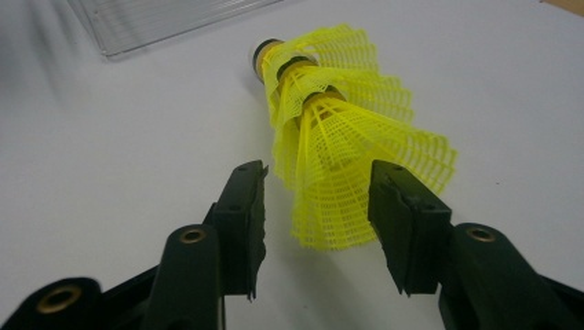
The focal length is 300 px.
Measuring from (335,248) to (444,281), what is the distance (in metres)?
0.066

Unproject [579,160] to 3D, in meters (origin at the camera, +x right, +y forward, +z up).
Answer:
(0.154, 0.159, 0.003)

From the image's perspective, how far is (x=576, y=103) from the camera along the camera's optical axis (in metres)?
0.183

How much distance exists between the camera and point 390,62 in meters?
0.209

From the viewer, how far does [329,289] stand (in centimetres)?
12.3

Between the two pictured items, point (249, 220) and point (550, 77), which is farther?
point (550, 77)

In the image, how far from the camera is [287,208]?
5.71 inches

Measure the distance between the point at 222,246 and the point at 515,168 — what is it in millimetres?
161

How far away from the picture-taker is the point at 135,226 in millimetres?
141

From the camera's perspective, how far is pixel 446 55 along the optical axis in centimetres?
21.3

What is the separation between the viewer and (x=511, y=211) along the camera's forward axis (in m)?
0.143

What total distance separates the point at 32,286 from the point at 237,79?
0.499 feet

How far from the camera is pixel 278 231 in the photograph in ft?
0.454

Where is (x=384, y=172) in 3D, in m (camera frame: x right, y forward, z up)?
(0.028, 0.089, -0.002)

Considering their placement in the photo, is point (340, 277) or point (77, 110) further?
point (77, 110)

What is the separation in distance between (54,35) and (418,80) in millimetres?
279

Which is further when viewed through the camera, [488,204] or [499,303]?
[488,204]

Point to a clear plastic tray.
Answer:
(157,21)
